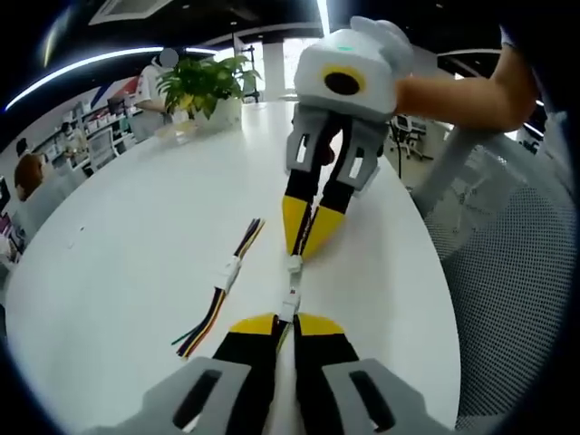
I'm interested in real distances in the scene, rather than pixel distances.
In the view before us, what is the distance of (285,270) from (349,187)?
0.292 ft

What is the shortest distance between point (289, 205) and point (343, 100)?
91 mm

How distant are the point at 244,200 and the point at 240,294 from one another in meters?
0.138

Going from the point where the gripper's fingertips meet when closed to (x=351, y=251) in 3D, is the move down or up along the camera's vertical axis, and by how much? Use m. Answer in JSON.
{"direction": "up", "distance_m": 0.025}

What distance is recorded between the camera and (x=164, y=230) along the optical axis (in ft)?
0.693

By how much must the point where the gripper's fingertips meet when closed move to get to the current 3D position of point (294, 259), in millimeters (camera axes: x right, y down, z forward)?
(9, -23, 28)

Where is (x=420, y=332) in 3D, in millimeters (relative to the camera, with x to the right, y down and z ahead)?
(109, 88, 111)

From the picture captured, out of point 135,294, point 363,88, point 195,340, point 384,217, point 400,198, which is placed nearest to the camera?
point 363,88

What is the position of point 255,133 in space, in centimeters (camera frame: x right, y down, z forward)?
(-9.9, -28.0, 53.2)

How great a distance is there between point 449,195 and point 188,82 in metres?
0.758

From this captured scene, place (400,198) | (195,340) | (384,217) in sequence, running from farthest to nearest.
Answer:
(400,198) > (384,217) > (195,340)

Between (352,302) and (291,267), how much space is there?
58 mm

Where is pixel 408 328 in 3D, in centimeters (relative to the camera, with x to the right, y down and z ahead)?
(9.8, 8.3, 11.6)

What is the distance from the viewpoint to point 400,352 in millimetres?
102

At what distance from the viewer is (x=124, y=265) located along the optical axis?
167 mm

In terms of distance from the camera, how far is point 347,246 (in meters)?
0.187

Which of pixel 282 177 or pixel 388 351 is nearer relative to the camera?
pixel 388 351

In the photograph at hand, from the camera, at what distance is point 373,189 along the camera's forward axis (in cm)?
26.9

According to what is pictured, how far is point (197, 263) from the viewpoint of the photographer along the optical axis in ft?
0.570

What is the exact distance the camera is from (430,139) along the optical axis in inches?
87.81

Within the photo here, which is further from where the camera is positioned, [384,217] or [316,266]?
[384,217]

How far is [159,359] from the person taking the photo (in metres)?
0.097

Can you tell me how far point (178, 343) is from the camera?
0.364ft

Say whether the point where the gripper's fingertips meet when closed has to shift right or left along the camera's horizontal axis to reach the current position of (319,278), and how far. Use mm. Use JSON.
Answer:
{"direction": "right", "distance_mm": 30}

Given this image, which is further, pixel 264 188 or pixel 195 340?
pixel 264 188

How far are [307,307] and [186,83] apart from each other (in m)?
0.716

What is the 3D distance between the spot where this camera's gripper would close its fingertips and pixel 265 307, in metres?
0.025
